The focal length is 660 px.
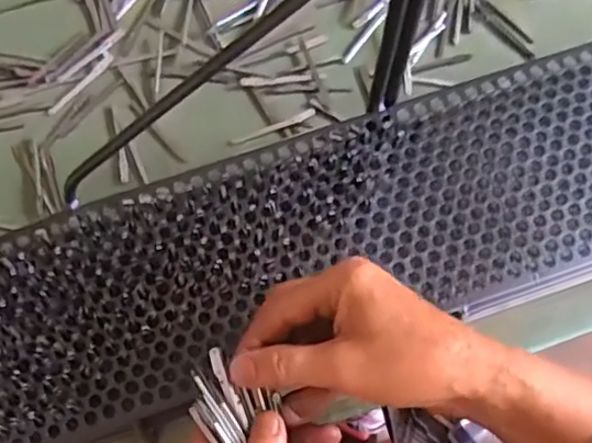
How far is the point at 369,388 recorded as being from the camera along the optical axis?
29.6 centimetres

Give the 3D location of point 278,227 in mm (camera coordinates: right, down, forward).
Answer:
(-11, 6, 411)

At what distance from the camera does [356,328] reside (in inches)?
12.07

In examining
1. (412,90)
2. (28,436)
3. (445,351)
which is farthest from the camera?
(412,90)

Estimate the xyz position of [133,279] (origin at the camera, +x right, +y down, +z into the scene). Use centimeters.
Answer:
(-10.0, 3.7, 39.9)

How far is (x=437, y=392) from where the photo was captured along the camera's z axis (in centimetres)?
29.4

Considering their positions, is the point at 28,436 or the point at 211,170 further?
the point at 211,170

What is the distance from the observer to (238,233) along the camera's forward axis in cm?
41.0

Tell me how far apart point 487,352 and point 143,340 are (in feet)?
0.654

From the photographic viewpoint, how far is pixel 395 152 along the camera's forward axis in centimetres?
43.8

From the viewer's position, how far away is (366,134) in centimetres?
44.0

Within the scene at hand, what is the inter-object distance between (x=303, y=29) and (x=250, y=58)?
5.2cm

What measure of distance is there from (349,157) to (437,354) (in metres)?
0.172

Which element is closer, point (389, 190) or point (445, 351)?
point (445, 351)

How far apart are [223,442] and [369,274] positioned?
114mm

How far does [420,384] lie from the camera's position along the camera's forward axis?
29.4cm

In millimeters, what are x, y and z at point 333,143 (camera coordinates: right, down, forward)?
(23, -48, 435)

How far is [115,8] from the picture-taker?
56.4cm

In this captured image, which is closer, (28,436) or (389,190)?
(28,436)

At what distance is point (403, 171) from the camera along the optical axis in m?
0.436

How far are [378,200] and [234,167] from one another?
9.4 centimetres

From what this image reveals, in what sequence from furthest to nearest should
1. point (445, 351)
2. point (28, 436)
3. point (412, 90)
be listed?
1. point (412, 90)
2. point (28, 436)
3. point (445, 351)
